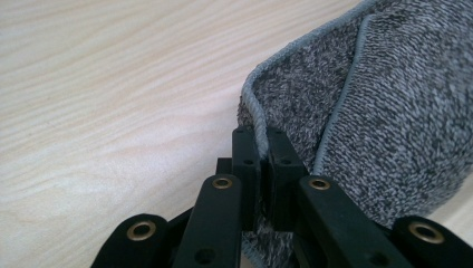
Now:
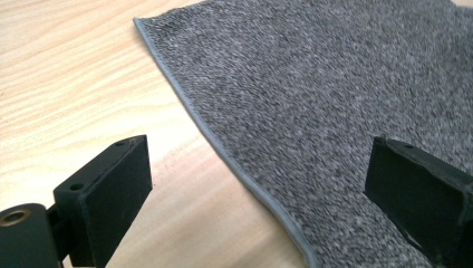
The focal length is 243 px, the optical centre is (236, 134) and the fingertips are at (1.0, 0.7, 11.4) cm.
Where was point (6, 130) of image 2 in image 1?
[53, 134]
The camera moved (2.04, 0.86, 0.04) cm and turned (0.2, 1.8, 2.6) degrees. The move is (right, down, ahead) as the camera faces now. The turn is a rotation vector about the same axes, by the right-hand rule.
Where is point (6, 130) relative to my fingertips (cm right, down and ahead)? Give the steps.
Same point in image 1: (53, 134)
Lens distortion: small
With the camera's turn undone = (53, 134) rotated by (-0.2, -1.8, -2.6) degrees = (41, 144)
Shift in x = 41 − 6 = 35 px
Pixels from centre = 41 − 236 = -195 px
Depth = (focal length × move right − pixels from centre × move ahead) / shift = (243 × 2.04 − (-195) × 0.04) / 35 = (495.72 − (-7.8)) / 35 = 503.52 / 35 = 14.4 cm
Right of the camera ≈ -13.8 cm
Down from the camera ≈ -0.2 cm
Offset = (right, down, depth) − fingertips = (-13.8, -0.2, 14.4) − (1.0, 0.7, 11.4) = (-14.8, -0.9, 3.0) cm
Between the fingers? no
